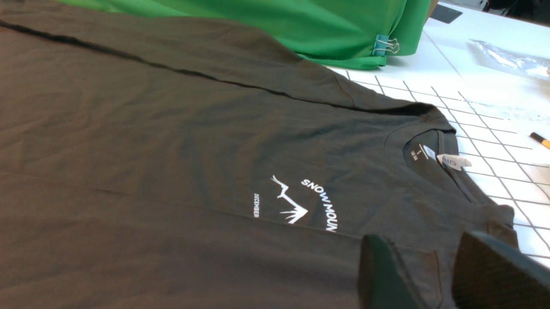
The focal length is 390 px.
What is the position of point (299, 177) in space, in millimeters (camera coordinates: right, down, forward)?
(17, 17, 416)

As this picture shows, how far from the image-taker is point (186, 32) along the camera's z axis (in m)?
0.636

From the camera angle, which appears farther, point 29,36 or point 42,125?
point 29,36

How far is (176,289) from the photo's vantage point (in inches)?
10.22

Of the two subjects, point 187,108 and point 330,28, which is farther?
point 330,28

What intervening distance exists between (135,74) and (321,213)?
312mm

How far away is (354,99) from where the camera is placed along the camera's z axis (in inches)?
22.35

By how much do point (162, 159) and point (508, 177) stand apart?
39.1cm

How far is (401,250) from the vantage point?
13.13 inches

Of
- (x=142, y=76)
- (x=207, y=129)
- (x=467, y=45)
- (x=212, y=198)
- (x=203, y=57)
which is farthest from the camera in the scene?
(x=467, y=45)

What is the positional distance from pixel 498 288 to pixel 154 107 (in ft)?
1.403

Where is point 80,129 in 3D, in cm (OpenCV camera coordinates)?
(-20.5, -3.2, 39.8)

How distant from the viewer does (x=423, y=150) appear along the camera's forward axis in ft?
1.557

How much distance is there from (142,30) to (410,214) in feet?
1.625

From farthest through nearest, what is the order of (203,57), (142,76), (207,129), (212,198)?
1. (203,57)
2. (142,76)
3. (207,129)
4. (212,198)

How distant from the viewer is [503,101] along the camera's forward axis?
0.656 m

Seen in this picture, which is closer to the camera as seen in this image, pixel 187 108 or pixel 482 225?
pixel 482 225

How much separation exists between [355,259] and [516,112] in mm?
470

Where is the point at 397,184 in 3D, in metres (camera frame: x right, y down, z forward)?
(0.122, 0.025, 0.415)

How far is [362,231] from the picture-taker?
0.349m

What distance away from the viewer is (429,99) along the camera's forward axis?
0.610 metres

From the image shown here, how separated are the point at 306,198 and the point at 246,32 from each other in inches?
14.43

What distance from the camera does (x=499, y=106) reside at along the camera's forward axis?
2.083 ft
